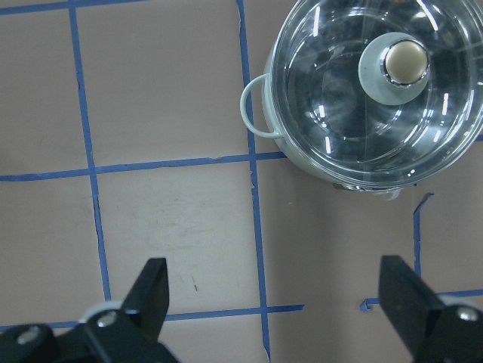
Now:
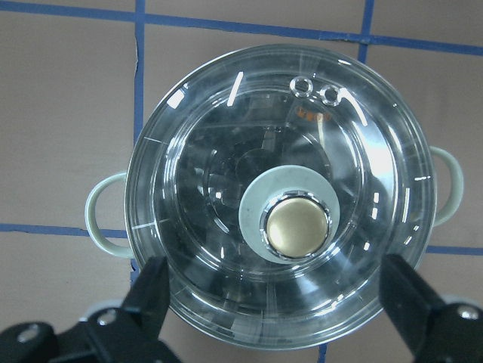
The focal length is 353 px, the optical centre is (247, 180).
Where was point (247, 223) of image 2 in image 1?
[366, 78]
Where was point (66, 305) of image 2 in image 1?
[203, 224]
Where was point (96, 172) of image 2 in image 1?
[217, 110]
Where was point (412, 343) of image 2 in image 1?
on the gripper
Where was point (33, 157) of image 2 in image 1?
[170, 106]
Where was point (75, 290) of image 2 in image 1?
[209, 209]
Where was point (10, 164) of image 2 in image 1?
[153, 114]
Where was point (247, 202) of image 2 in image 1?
[363, 63]
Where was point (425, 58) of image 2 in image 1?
out of view
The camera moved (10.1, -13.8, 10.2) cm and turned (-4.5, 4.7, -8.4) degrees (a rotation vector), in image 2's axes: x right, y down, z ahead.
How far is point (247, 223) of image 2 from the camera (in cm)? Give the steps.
In image 1: (366, 78)
Lens distortion: small
Corrected for the turn = (366, 78) rotated by (4.5, -4.7, 8.4) degrees = (353, 67)
Disparity in y = 67 − 223 = -156 px
Pixels from centre = 67 − 180 = -113 px
Depth = (focal length × move down − pixels from centre × move ahead) ÷ disparity = (353 × (-13.8) − (-113) × 10.2) ÷ (-156) = (-4871.4 − (-1152.6)) ÷ (-156) = -3718.8 ÷ (-156) = 23.8 cm
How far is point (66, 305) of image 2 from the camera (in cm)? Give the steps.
In image 1: (203, 224)
Lens distortion: small
Corrected for the turn = (203, 224) rotated by (4.5, -4.7, 8.4) degrees = (170, 188)
Disparity in y = 188 − 305 = -117 px
Pixels from centre = 188 − 180 = 8 px
Depth = (focal length × move down − pixels from centre × move ahead) ÷ disparity = (353 × (-13.8) − 8 × 10.2) ÷ (-117) = (-4871.4 − 81.6) ÷ (-117) = -4953 ÷ (-117) = 42.3 cm
